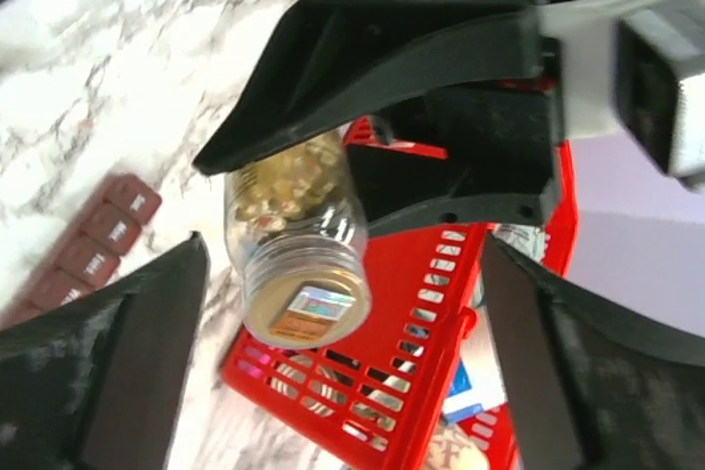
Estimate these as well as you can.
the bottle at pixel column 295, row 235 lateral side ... Left.
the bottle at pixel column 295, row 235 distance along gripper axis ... 1 centimeter.
